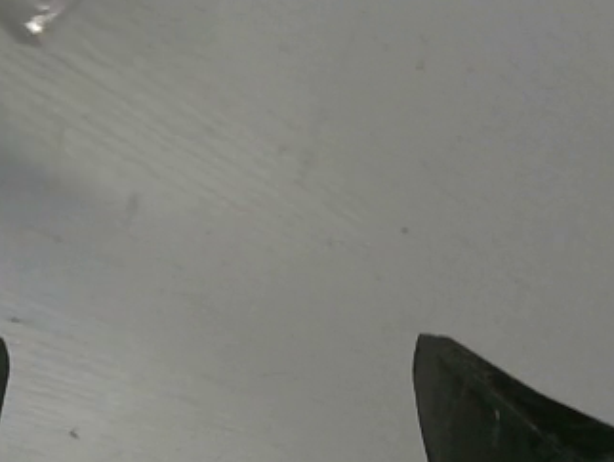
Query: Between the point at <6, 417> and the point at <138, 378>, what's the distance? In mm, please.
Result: 45
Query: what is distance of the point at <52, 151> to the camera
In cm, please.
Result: 22.1
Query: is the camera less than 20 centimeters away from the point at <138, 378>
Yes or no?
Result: No
